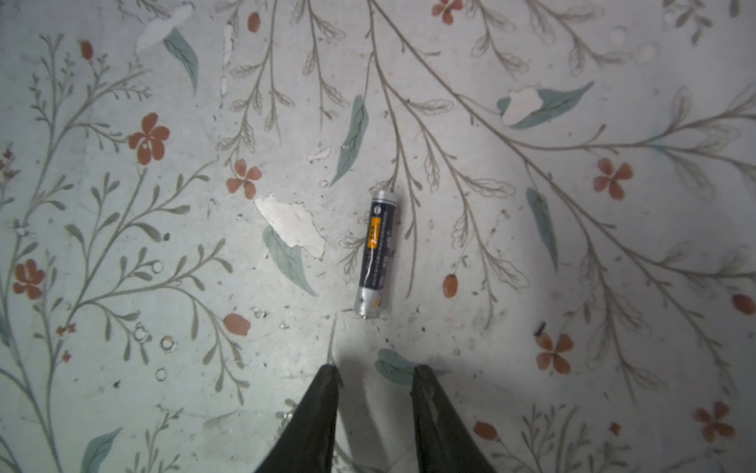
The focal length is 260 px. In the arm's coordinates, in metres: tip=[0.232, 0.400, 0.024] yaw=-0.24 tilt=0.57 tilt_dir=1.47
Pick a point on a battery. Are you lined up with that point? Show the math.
Battery: pixel (384, 205)
Spot straight below the gripper: (373, 374)
Gap right in the picture ≈ 0.005 m
Gap up in the picture ≈ 0.059 m
Picture right, in the arm's axes = (cos(yaw), sin(yaw)) = (cos(-0.24), sin(-0.24)) = (0.971, -0.238)
Picture up, in the arm's axes = (-sin(yaw), cos(yaw)) = (0.238, 0.971)
Move = gap right · picture right + gap up · picture up = 0.005 · (0.971, -0.238) + 0.059 · (0.238, 0.971) = (0.019, 0.056) m
New position = tip + move = (0.232, 0.400) + (0.019, 0.056) = (0.251, 0.456) m
Distance to move = √(0.019² + 0.056²) = 0.059 m
Lined up (within 0.02 m)? 0.059 ≥ 0.02, so no
